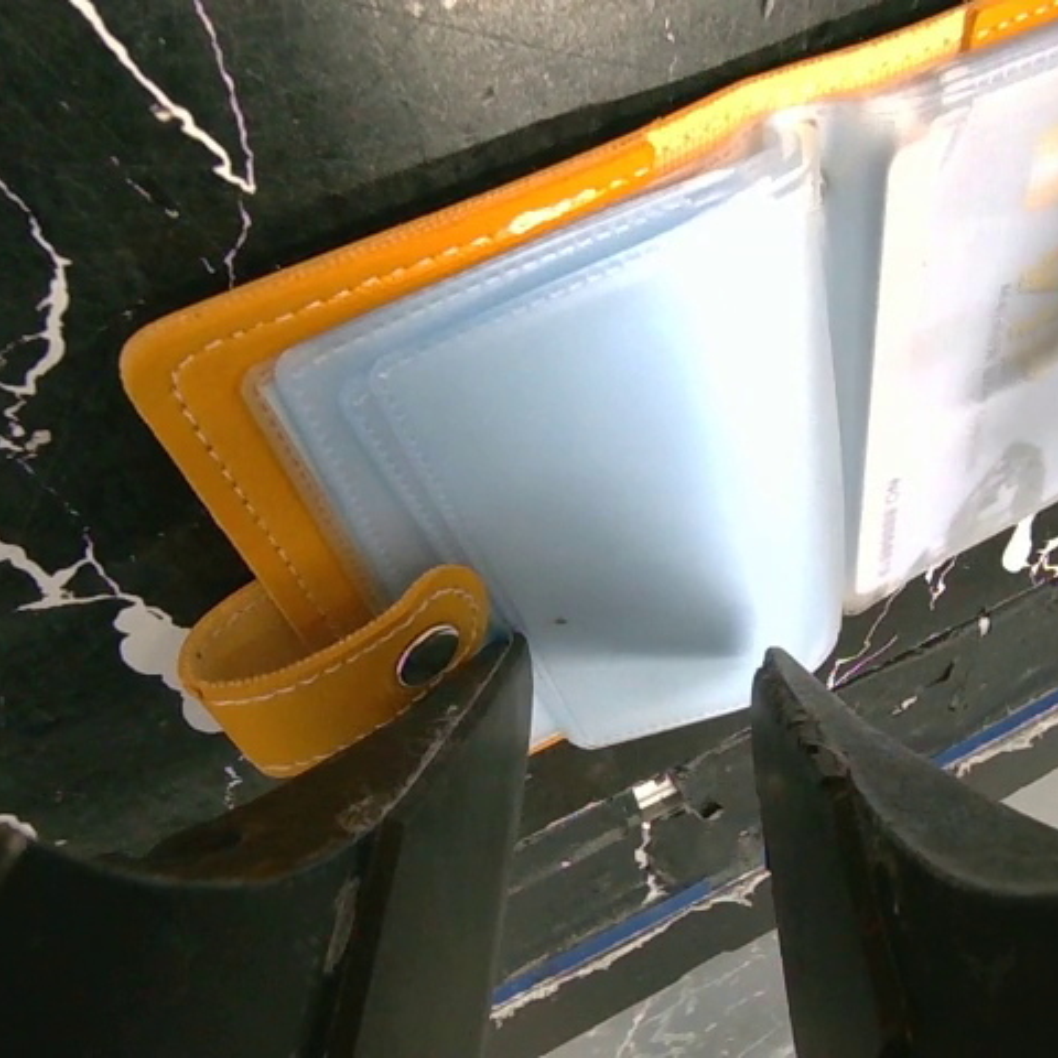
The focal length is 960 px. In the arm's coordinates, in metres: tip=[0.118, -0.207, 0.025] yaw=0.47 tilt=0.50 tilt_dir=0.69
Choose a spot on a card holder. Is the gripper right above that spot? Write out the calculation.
Card holder: at (558, 419)
Spot straight below the gripper: (631, 648)
Error right in the image ~ -0.010 m
Error up in the image ~ 0.047 m
Image right, in the arm's axes = (cos(yaw), sin(yaw)) = (cos(0.47), sin(0.47)) = (0.892, 0.453)
Image up, in the arm's axes = (-sin(yaw), cos(yaw)) = (-0.453, 0.892)
Move = error right * image right + error up * image up = -0.010 * (0.892, 0.453) + 0.047 * (-0.453, 0.892) = (-0.030, 0.037) m
Goal = tip + move = (0.118, -0.207) + (-0.030, 0.037) = (0.088, -0.170) m
Length of the move = sqrt((-0.030)**2 + 0.037**2) = 0.048 m
Lined up (within 0.02 m)? 0.048 >= 0.02, so no
